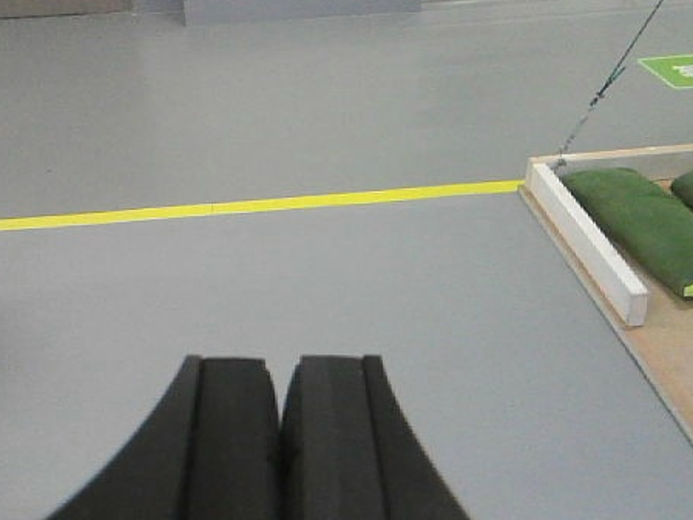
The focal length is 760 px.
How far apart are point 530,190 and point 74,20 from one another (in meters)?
2.128

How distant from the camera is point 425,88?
2435mm

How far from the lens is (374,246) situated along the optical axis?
170.9 cm

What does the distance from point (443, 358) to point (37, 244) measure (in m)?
0.968

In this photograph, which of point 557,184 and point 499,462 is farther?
point 557,184

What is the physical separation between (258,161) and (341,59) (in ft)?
2.542

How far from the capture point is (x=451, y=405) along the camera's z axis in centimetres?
132.6

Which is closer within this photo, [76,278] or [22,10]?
[76,278]

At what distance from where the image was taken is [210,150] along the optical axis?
210.2cm

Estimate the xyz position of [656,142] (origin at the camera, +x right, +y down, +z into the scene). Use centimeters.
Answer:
(84.3, -32.4, 214.8)

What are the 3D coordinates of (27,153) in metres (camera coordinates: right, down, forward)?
(-0.911, -0.303, 2.097)

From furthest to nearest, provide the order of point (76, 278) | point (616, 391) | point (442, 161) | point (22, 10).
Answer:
point (22, 10)
point (442, 161)
point (76, 278)
point (616, 391)

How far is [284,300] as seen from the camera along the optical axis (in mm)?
1554

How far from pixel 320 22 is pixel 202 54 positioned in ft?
1.750

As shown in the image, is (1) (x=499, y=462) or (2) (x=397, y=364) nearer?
(1) (x=499, y=462)

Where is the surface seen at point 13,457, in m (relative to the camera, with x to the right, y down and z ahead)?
(-0.543, 0.322, 1.227)

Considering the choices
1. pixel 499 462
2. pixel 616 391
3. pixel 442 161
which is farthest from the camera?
pixel 442 161

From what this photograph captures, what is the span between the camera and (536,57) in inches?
103.88

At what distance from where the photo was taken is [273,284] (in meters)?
1.593

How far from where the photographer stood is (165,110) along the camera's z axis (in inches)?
91.48

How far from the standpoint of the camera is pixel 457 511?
118 mm

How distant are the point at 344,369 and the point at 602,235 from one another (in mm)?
1503

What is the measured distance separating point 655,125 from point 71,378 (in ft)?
5.661
